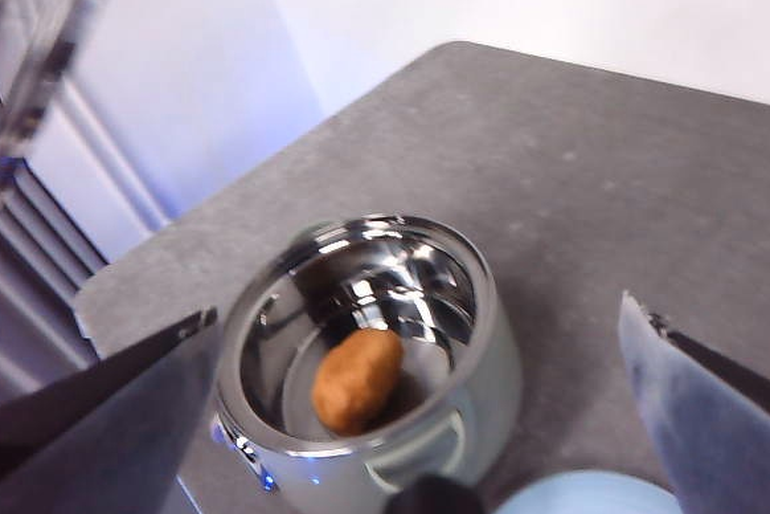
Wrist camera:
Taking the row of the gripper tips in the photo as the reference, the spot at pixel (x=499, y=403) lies below it.
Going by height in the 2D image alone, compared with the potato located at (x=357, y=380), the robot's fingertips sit higher.
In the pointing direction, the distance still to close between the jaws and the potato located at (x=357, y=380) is 0.281 meters.
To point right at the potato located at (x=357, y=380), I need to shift 0.053 meters left and 0.230 meters down.
